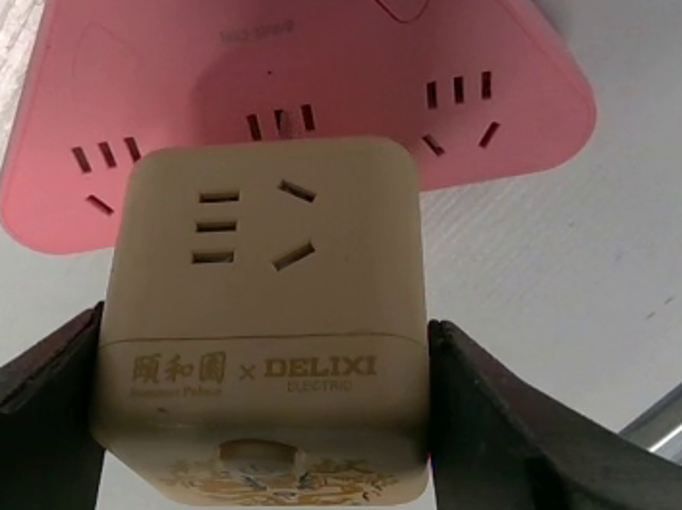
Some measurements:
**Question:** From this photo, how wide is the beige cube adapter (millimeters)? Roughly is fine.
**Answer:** 54

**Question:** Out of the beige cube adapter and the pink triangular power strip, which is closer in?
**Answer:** beige cube adapter

